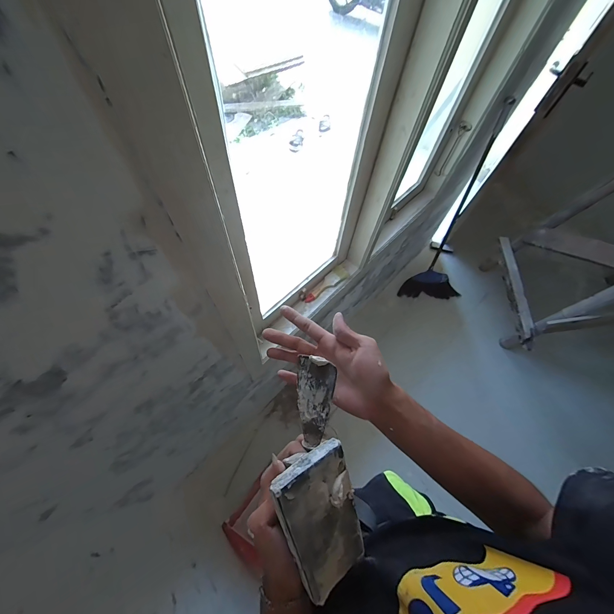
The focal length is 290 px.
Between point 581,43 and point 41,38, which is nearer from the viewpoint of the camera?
point 41,38

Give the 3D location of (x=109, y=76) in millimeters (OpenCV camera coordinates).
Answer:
(-124, -145, 182)

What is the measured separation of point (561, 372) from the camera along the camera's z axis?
5.464 ft

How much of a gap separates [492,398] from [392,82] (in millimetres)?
1683

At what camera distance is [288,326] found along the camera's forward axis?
0.940m

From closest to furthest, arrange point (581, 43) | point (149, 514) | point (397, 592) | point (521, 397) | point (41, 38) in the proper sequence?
point (41, 38) → point (397, 592) → point (149, 514) → point (581, 43) → point (521, 397)

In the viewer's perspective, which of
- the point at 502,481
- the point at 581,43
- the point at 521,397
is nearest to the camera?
the point at 502,481

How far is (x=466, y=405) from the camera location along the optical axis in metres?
1.667

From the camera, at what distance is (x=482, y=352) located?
65.02 inches

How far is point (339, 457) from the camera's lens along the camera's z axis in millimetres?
276

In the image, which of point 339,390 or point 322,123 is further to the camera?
point 322,123

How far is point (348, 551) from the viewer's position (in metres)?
0.283

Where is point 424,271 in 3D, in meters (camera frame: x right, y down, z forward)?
(0.685, -0.207, 1.679)

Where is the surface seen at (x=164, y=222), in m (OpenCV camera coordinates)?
(-0.139, -0.083, 0.283)

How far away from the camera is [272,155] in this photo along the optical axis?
228.1cm

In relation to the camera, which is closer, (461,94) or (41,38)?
(41,38)

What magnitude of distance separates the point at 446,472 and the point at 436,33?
67.4 centimetres

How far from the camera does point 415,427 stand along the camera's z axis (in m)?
0.351

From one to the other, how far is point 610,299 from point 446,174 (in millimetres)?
805

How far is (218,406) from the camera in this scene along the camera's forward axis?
0.823 m

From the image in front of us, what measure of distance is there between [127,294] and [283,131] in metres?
2.535

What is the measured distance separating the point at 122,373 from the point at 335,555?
0.328 metres

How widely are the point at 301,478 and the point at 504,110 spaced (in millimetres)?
1290
